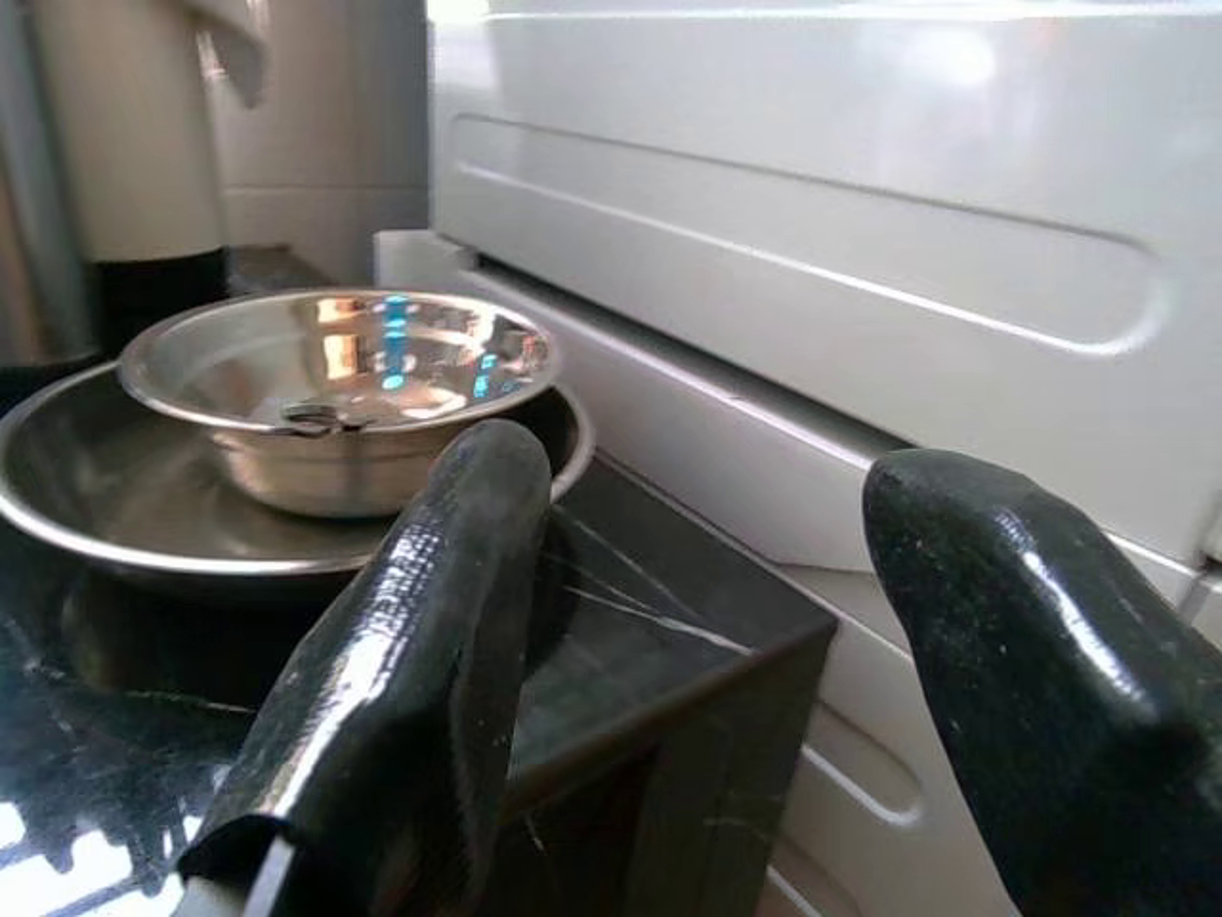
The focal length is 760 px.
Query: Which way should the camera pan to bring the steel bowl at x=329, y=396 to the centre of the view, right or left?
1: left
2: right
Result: 1
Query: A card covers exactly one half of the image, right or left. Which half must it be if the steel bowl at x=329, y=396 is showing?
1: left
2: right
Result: 2
